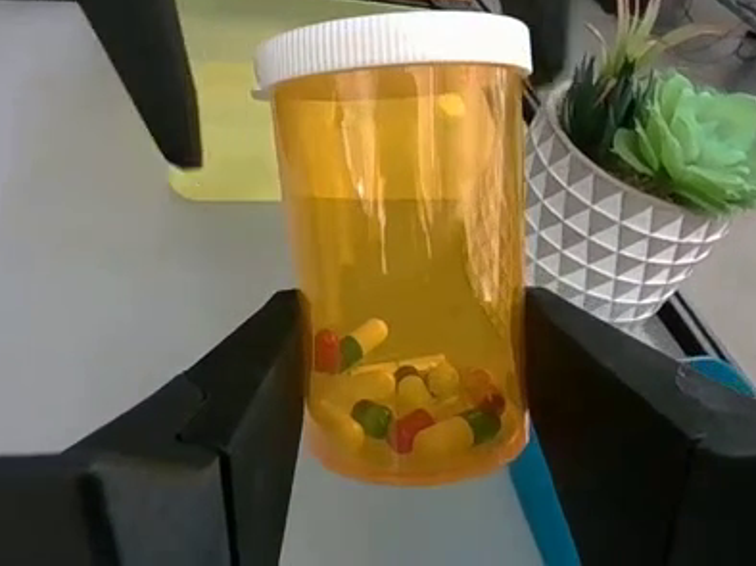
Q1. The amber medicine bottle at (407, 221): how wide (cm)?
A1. About 3.6 cm

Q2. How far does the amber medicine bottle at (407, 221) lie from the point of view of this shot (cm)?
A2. About 8.9 cm

